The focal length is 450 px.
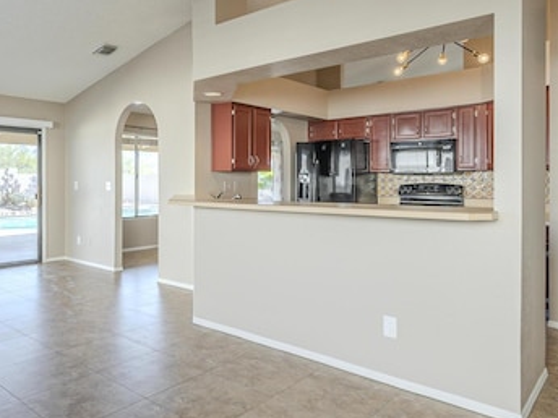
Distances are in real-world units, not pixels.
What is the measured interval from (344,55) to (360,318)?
182 centimetres

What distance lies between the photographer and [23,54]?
4.77 m

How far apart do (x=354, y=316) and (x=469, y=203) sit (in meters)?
3.48

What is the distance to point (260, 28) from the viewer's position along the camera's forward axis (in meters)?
3.42

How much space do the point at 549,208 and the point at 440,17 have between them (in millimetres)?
2581

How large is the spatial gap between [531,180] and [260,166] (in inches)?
114

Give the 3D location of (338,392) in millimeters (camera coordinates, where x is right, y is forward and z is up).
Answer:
(329, 2928, -1115)

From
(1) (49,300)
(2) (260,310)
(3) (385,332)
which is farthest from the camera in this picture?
(1) (49,300)

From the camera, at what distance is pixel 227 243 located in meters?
3.84

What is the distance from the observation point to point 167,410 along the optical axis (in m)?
2.54

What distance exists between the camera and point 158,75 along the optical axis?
538cm

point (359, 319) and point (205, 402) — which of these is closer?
point (205, 402)

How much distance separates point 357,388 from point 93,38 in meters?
4.40

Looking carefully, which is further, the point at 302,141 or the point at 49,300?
the point at 302,141

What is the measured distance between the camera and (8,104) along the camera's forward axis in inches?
232

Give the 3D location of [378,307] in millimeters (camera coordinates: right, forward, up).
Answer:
(612, 3107, -623)

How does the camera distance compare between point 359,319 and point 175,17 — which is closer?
point 359,319

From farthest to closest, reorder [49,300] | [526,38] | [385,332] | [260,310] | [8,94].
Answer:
1. [8,94]
2. [49,300]
3. [260,310]
4. [385,332]
5. [526,38]

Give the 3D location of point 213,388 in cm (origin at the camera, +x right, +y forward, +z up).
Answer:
(-44, 286, -112)

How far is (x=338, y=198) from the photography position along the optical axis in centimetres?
649

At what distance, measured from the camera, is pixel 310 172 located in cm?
651

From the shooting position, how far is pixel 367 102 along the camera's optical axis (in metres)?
6.10

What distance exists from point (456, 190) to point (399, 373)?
3.43 metres
